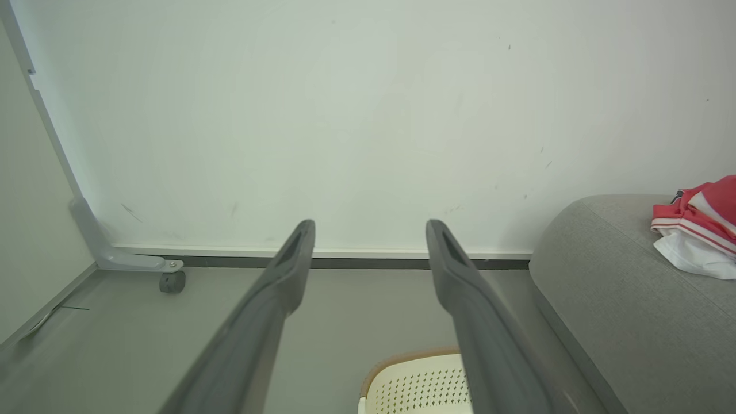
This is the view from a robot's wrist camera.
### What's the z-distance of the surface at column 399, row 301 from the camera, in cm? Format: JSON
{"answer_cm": 73.9}

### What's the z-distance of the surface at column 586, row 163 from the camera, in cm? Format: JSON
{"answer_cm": 69.3}

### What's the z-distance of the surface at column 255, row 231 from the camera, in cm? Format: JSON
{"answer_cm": 73.1}

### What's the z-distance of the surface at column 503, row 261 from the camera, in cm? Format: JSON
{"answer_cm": 83.0}

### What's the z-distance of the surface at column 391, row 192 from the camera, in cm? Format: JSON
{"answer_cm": 70.1}

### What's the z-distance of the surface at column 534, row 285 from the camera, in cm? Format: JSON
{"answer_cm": 68.3}

